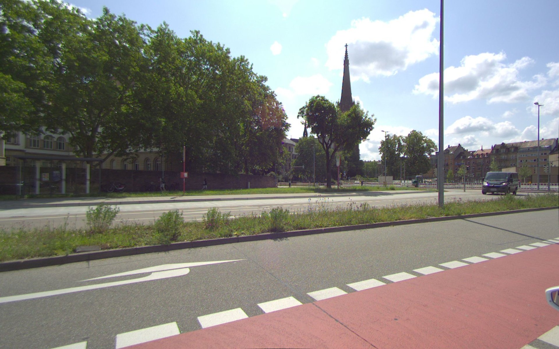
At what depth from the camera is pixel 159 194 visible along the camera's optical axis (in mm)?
20240

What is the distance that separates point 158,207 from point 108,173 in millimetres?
17780

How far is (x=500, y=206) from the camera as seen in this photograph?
43.0 ft

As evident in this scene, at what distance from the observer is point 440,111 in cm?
1220

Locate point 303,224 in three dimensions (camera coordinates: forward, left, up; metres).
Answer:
(7.63, -0.57, -1.23)

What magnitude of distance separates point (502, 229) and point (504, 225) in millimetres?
845

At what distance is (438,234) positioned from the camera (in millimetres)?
7274

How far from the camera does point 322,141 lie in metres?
34.2

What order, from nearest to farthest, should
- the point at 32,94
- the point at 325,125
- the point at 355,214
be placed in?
the point at 355,214 → the point at 32,94 → the point at 325,125

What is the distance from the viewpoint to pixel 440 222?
30.1 feet

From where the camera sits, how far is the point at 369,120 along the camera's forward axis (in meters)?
32.9

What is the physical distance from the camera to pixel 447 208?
1092 cm

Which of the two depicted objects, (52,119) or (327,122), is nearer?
(52,119)

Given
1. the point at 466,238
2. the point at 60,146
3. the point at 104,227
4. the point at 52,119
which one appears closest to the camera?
the point at 104,227

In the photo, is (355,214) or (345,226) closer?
(345,226)

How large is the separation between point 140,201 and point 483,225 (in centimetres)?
1712

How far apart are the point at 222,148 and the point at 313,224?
32.2m

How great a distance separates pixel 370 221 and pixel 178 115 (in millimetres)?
25731

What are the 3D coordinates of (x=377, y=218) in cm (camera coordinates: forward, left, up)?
(887, -296, -126)

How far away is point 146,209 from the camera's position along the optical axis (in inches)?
546

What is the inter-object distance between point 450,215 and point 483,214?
71.5 inches

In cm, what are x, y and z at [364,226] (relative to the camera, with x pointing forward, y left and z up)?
(827, -239, -138)

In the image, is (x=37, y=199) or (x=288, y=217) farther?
(x=37, y=199)
